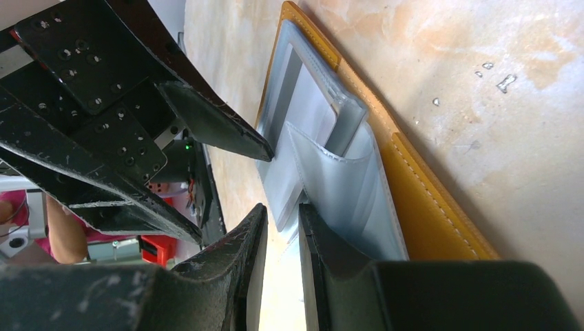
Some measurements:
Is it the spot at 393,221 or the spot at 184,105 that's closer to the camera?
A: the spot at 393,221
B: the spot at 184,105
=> A
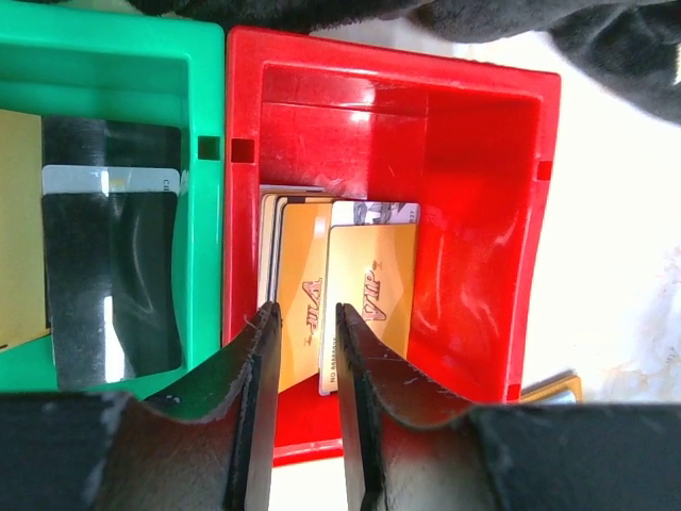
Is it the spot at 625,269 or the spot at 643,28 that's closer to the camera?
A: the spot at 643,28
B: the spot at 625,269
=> A
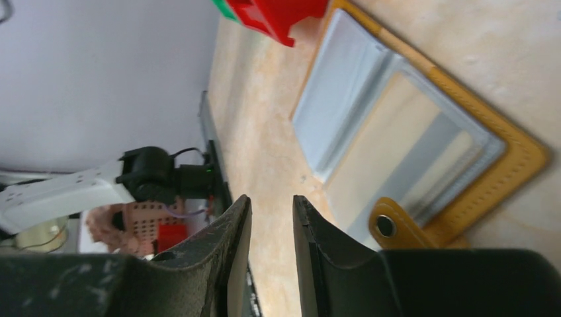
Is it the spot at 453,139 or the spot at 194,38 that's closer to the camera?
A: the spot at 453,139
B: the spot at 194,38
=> A
